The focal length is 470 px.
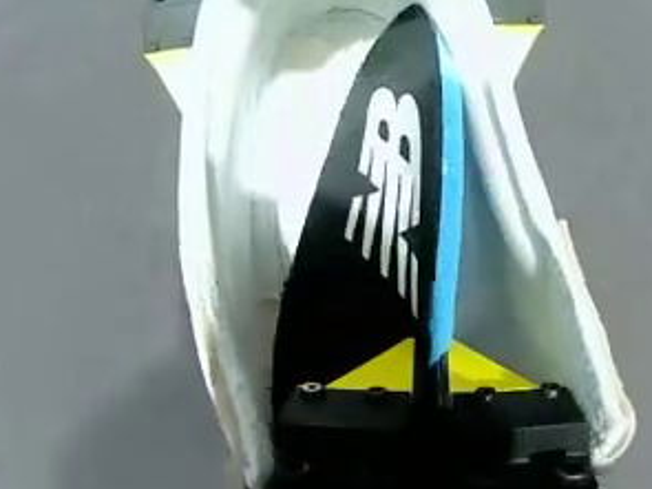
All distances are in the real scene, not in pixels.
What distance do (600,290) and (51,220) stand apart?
0.804 ft

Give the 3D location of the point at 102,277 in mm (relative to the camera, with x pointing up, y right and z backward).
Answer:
(-17, -100, -190)

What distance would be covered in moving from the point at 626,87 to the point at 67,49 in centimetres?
26.9

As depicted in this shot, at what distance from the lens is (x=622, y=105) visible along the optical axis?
0.555 feet

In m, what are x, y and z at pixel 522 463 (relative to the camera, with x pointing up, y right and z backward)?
(-0.040, 0.031, -0.071)

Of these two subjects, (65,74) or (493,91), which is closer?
(493,91)

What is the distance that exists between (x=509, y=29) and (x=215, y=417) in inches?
7.10

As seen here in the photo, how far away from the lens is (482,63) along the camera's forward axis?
8.9 cm

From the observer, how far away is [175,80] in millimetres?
129

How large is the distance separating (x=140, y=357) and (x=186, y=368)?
0.022m

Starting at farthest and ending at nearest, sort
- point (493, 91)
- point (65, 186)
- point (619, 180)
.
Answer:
point (65, 186), point (619, 180), point (493, 91)

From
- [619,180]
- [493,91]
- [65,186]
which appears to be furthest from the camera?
[65,186]

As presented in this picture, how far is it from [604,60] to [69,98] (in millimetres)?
250

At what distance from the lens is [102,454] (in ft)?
0.627

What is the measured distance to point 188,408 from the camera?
0.186 metres

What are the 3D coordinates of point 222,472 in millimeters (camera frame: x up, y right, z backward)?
(-99, -51, -185)

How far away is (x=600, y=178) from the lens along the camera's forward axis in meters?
0.171

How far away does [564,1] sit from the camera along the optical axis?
172 millimetres

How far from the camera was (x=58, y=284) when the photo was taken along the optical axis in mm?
193

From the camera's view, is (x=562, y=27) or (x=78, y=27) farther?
(x=78, y=27)

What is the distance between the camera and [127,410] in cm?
18.9

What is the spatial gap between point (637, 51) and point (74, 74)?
270 millimetres

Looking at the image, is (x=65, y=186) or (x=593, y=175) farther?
(x=65, y=186)
